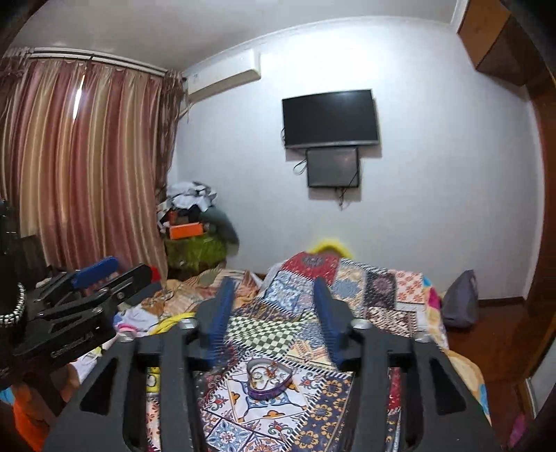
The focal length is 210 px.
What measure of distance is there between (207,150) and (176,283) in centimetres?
143.2

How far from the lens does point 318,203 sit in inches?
65.32

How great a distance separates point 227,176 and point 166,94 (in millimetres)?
1323

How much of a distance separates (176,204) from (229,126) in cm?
89.5

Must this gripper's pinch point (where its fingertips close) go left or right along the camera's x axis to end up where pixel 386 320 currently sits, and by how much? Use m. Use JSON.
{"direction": "right", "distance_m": 0.420}

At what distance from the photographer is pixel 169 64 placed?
1.719 meters

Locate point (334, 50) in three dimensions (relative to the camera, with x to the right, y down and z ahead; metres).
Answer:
(0.541, -1.523, 1.291)

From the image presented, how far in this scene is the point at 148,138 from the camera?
6.012 feet

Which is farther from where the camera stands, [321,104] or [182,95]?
[182,95]

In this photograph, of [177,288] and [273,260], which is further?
[273,260]

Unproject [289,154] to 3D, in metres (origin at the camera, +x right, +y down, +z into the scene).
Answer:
(0.157, -0.621, 1.682)

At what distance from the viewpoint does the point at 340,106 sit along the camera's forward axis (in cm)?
135.6

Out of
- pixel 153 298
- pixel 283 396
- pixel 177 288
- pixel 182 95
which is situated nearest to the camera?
pixel 283 396

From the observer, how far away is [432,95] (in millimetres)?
1042

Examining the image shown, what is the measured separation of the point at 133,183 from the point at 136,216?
321mm

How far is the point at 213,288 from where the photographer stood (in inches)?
48.52

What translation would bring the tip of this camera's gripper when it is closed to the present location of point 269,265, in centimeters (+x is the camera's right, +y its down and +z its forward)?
(-1.4, 29.2, 184.8)

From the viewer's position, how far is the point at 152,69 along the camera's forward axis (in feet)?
5.421

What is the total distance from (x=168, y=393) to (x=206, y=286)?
4.261 feet

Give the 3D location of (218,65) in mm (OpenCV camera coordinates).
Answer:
(-531, -1660, 1658)

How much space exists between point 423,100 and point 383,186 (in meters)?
0.804

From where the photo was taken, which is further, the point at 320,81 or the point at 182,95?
the point at 182,95

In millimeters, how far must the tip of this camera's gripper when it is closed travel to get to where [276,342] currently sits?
450

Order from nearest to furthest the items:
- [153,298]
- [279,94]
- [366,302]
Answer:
[366,302], [153,298], [279,94]

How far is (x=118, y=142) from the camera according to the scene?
4.987 feet

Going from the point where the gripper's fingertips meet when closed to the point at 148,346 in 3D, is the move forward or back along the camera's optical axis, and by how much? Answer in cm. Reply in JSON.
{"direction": "back", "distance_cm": 6.1}

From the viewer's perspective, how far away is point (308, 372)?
40.6 centimetres
